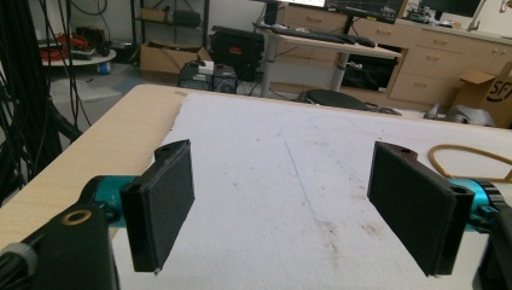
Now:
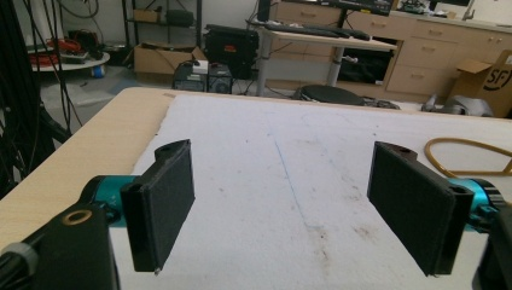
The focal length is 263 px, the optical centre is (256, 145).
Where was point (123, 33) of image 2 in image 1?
[130, 31]
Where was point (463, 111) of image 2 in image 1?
[465, 121]
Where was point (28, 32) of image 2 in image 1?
[40, 26]
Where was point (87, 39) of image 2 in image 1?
[94, 35]
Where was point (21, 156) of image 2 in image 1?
[27, 148]
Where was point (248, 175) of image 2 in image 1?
[260, 172]
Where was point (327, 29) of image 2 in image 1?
[333, 35]
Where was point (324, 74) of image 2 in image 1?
[328, 79]
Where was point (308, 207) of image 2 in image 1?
[318, 203]
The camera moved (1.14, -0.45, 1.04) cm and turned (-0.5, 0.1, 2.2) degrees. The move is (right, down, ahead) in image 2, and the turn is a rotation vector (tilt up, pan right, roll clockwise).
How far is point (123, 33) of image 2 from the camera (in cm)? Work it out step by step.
Same point in image 1: (130, 31)
Lens distortion: small
With the camera's turn undone = (130, 31) rotated by (0.5, -0.1, -2.2) degrees = (125, 33)
Disparity in x = 125 - 123 = 2 px, too small to triangulate
Depth by eye ~ 274.2 cm
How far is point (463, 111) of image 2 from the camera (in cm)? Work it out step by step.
Same point in image 1: (465, 121)
Lens distortion: small
With the camera's turn undone = (465, 121) rotated by (0.5, -0.1, -2.2) degrees = (463, 111)
Disparity in x = 463 - 463 = 0 px, too small to triangulate
Depth by eye ~ 217.1 cm
